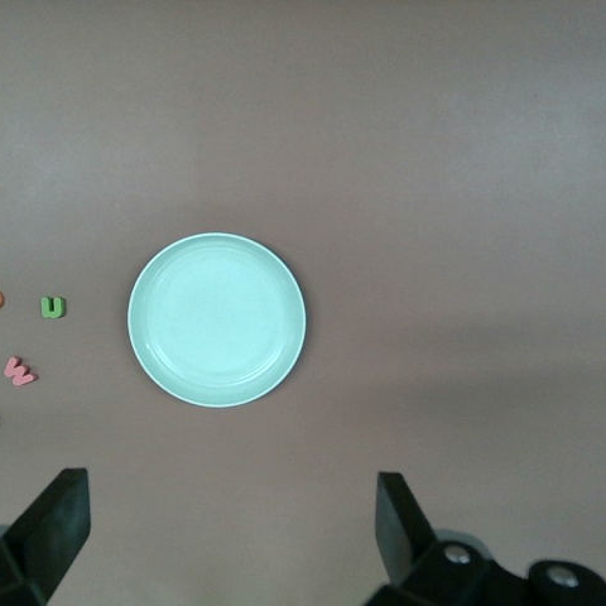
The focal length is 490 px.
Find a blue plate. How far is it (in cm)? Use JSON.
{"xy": [217, 309], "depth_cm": 56.6}
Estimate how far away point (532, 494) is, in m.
0.61
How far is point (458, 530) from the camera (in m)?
0.61
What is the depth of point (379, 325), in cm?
57.3
